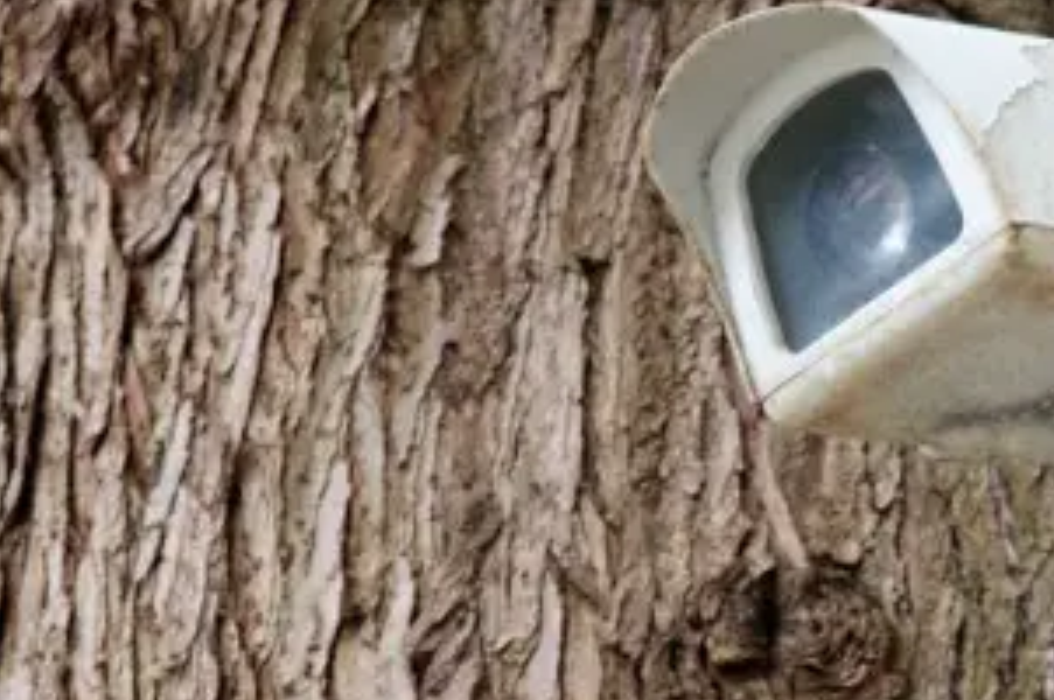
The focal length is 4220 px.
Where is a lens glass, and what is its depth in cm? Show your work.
Pixel: (845, 204)
Edges: (796, 351), (887, 75)
Span in pixels = √((887 - 796)² + (351 - 75)²) = 291 px
Physical span ≈ 8.2 cm
Distance from the camera = focal length · physical span / span in pixels = 4220 · 8.2 / 291 = 118.9 cm
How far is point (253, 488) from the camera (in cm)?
148.6
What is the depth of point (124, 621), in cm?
148.3
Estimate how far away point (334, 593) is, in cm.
145.8
